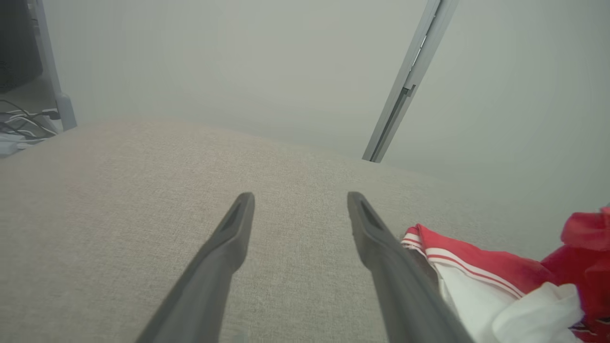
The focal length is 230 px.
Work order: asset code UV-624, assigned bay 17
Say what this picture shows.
It shows a gripper's two fingers above a mostly bare surface, with a rumpled piece of fabric off to one side.

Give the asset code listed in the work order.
The asset code is UV-624.

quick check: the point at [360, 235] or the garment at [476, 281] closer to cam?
the point at [360, 235]

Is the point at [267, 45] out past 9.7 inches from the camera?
yes

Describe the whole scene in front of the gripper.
Two grey gripper fingers reach over a plain, beige-grey surface with a pale panel behind it. A crumpled red and white cloth lies at the right, and some cables are visible at the far left. A metallic strip runs diagonally up the pale panel.

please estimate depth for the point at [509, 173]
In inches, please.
31.0 inches

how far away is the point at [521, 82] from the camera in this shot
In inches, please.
25.2 inches

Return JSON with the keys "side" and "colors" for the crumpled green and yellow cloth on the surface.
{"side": "right", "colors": ["red", "white"], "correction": "The crumpled cloth is red and white, not green and yellow."}

